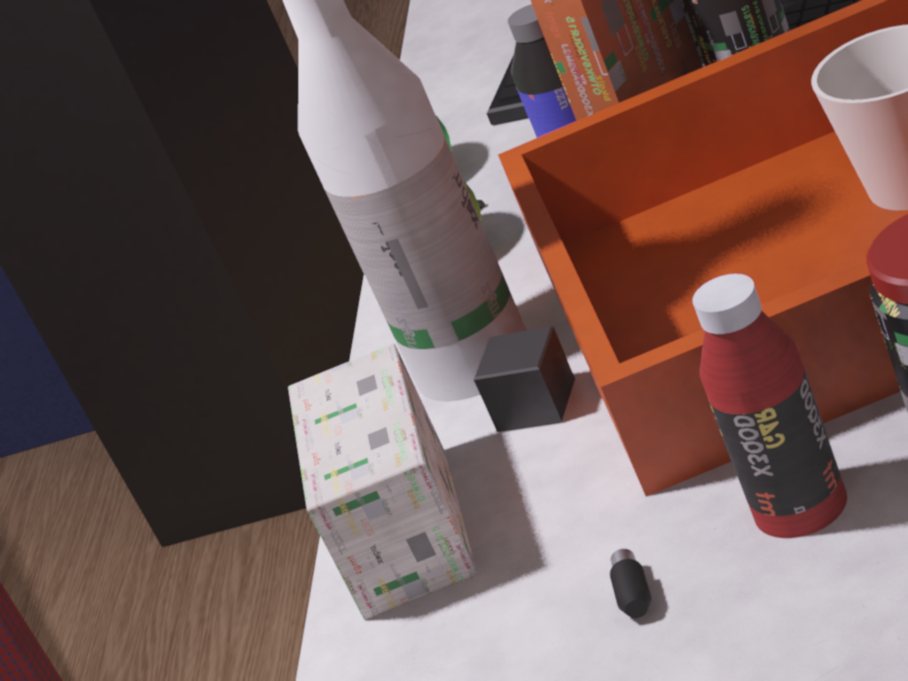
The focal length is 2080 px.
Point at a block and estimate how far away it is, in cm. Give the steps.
Pixel: (525, 379)
Edges: (516, 332), (532, 426)
Apparent size = √((532 - 516)² + (426 - 332)²) = 95 px
Real size ≈ 5.5 cm
Depth = focal length · real size / apparent size = 2080 · 5.5 / 95 = 120.4 cm
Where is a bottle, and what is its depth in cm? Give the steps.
Pixel: (766, 412)
Edges: (717, 422), (810, 389)
Apparent size = √((810 - 717)² + (422 - 389)²) = 99 px
Real size ≈ 4.7 cm
Depth = focal length · real size / apparent size = 2080 · 4.7 / 99 = 98.7 cm
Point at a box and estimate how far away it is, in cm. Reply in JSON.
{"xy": [379, 482], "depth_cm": 106.6}
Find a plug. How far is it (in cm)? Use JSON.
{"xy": [630, 583], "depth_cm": 102.4}
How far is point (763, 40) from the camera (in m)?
1.351
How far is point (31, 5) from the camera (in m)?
2.513
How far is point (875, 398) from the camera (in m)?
1.099
